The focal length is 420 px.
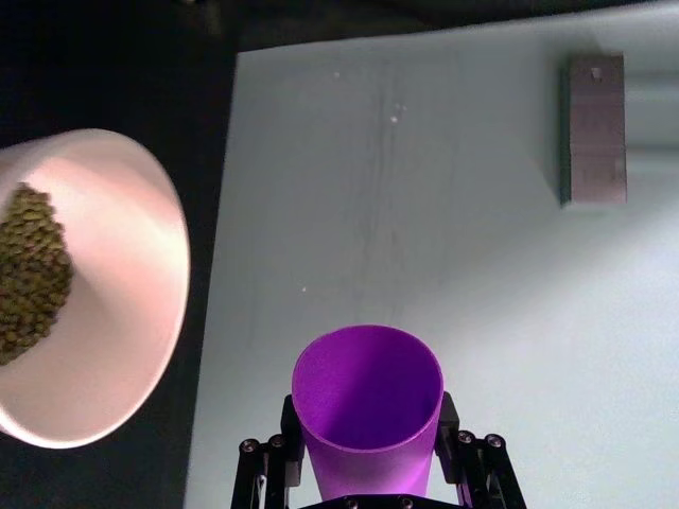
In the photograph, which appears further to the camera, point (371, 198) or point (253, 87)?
point (253, 87)

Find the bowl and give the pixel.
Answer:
[127,287]

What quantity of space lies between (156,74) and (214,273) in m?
0.473

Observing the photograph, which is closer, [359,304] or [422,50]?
[359,304]

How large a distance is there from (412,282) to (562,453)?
358 mm

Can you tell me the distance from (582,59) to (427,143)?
30.1 cm

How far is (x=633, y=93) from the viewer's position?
713 millimetres

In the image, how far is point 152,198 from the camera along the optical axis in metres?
0.220

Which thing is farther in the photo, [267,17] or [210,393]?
[210,393]

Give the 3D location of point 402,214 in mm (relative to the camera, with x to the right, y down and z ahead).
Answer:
(112, -71, 737)

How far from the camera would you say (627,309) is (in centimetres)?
67.2

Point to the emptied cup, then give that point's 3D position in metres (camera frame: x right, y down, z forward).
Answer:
[366,408], at (0.011, 0.062, 0.167)

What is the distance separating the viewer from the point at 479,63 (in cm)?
75.8

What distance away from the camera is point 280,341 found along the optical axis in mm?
735

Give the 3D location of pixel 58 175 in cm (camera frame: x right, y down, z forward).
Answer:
(-13.3, -3.8, 19.6)

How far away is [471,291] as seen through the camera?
70.7cm

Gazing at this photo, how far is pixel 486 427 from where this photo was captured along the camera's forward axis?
2.217ft

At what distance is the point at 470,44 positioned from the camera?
0.764 meters

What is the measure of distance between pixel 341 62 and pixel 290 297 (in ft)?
1.487
